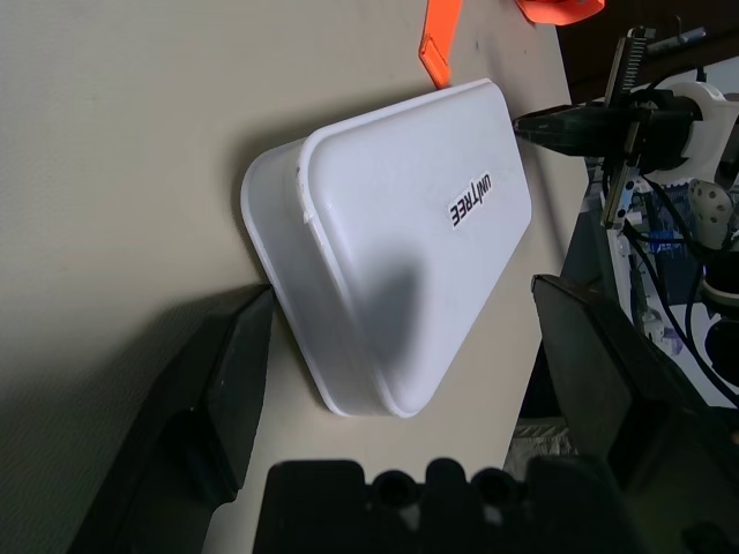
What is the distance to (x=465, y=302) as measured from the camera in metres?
0.17

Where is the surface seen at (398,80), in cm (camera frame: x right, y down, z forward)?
(1.2, -8.9, 20.0)

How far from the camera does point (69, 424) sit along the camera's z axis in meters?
0.09

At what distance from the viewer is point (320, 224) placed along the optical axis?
0.11 metres

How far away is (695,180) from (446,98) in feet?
0.76

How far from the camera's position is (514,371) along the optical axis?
31.5cm

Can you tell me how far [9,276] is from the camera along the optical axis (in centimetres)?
7.7

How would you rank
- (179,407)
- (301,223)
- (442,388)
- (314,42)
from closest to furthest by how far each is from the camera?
(179,407), (301,223), (314,42), (442,388)

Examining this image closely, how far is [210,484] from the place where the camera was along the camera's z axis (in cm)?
8.4

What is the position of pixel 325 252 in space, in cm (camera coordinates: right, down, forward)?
(-1.1, -0.7, 11.0)

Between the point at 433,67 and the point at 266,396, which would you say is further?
the point at 433,67

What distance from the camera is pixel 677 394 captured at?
7.4 centimetres

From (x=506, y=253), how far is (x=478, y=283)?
43mm

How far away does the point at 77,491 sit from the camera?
0.09 m

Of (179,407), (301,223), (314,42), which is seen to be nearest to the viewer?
(179,407)

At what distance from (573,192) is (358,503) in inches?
22.80

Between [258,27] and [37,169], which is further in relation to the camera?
[258,27]

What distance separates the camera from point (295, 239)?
4.45 inches

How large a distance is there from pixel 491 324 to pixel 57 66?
249 mm

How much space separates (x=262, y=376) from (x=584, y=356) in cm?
7.4

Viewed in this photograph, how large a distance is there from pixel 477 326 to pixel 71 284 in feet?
0.70

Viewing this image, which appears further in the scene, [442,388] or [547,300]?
[442,388]

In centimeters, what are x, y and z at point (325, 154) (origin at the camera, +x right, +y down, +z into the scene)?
(-1.1, -3.0, 10.9)
